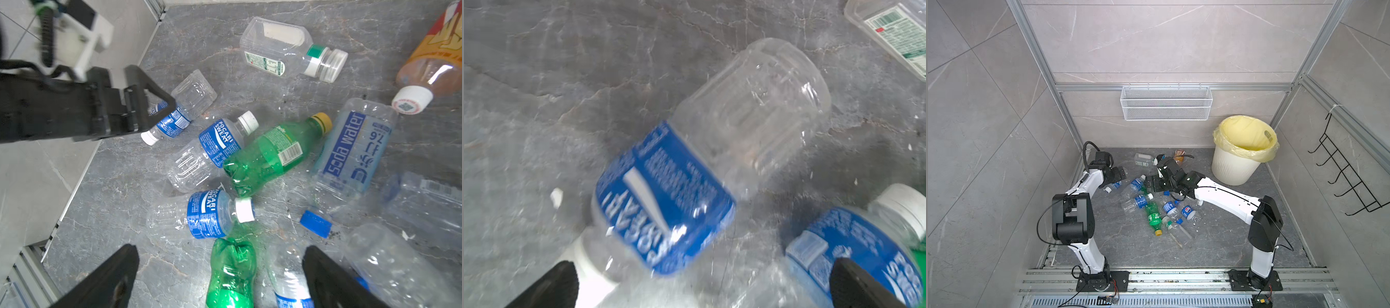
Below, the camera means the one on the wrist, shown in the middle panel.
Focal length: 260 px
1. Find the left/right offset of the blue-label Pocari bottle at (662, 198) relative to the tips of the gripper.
left by 1.8 cm
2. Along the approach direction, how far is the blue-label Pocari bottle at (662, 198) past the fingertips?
2.9 cm
